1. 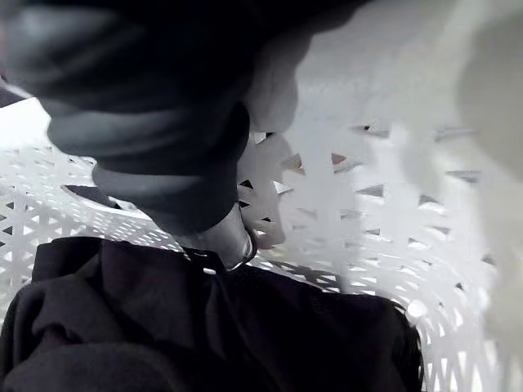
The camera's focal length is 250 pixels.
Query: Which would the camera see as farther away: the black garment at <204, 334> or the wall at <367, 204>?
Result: the black garment
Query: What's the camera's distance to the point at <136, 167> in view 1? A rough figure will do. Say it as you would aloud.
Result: seven centimetres
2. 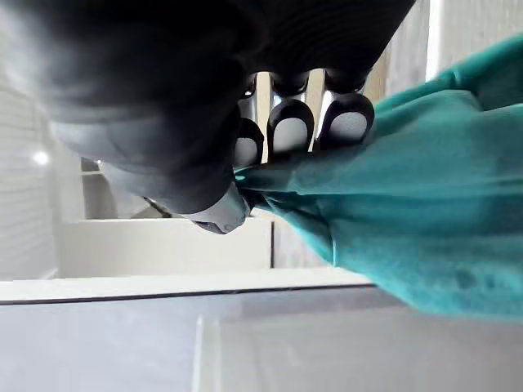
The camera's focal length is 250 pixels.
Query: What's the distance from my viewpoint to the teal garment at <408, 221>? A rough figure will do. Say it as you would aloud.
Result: ten centimetres
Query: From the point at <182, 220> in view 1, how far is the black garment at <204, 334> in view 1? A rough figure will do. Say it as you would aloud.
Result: eight centimetres
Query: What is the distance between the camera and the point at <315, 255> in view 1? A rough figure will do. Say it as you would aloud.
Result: thirteen centimetres
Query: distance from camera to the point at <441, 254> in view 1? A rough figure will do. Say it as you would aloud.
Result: ten centimetres
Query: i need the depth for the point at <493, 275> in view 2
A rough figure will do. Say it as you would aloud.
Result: ten centimetres
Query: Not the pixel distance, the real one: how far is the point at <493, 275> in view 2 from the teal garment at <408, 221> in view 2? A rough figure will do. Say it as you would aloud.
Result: four centimetres
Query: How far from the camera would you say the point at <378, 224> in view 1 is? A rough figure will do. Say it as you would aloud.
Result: nine centimetres
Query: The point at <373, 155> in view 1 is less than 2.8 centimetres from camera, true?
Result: no
